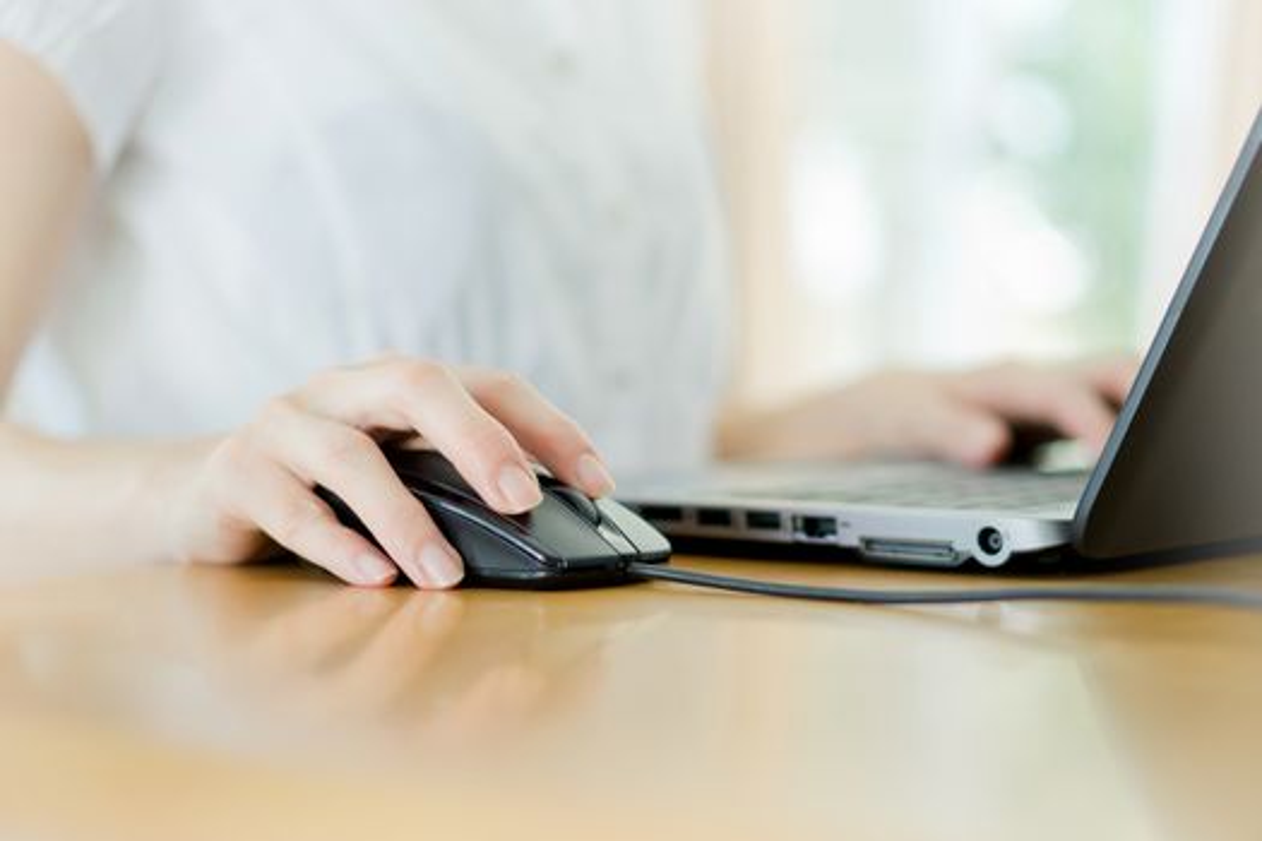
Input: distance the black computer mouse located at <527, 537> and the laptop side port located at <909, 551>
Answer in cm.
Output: The distance is about 13.3 centimeters.
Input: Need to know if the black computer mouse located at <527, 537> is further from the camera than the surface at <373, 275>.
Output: Nope.
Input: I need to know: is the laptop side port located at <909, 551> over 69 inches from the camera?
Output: Nope.
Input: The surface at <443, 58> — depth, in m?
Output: That's 1.208 meters.
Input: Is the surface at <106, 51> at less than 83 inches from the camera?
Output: Yep.
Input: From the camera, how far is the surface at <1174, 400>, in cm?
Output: Depth: 77.5 centimeters.
